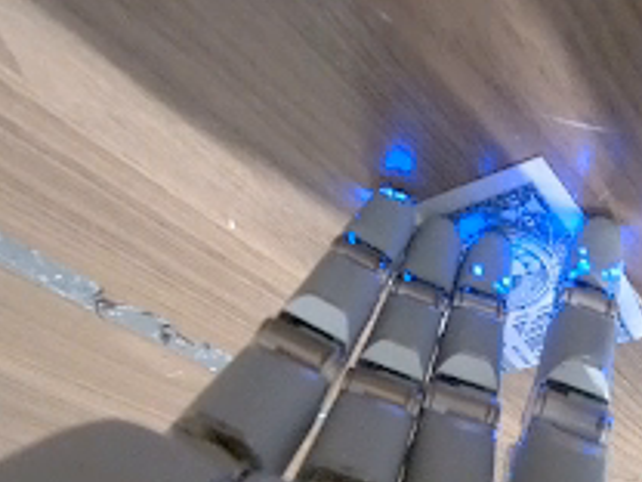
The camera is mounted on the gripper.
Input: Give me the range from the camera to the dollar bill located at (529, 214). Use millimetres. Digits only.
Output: 142
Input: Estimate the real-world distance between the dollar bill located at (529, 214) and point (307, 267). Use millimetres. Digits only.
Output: 58
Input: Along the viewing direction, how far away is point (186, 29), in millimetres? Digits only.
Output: 134
